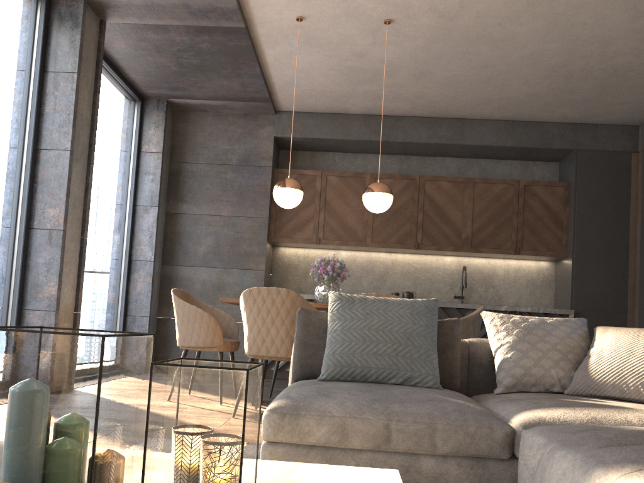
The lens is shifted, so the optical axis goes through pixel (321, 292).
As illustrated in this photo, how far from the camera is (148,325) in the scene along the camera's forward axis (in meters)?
5.97

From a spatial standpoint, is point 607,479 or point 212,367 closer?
point 212,367

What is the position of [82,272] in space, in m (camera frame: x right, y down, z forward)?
(-1.91, -0.16, 4.43)

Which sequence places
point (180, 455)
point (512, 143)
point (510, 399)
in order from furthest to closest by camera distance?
point (512, 143) → point (510, 399) → point (180, 455)

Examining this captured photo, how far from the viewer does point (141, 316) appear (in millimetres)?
5977

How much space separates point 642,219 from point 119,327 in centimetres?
573

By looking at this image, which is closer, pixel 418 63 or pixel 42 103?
pixel 42 103

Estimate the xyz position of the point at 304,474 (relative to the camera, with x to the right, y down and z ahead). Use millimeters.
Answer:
(-35, 355, 1083)

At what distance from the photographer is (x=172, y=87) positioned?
19.1 ft

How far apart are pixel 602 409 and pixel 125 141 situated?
530 cm

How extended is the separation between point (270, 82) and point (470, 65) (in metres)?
1.97

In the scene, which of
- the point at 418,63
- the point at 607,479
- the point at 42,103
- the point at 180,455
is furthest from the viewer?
the point at 418,63

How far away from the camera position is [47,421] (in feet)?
2.43

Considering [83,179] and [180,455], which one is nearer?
[180,455]

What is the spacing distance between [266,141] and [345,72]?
4.63ft

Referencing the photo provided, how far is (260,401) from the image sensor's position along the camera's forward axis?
96 cm

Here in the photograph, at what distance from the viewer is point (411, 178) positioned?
6403mm

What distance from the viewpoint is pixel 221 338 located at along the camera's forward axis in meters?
4.05

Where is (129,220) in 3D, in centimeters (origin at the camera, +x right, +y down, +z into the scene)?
(-207, -78, 599)

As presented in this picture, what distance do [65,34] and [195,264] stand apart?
2722 mm

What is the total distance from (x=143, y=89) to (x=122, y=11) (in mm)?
1539

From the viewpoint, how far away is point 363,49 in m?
4.87

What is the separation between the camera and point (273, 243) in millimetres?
6571
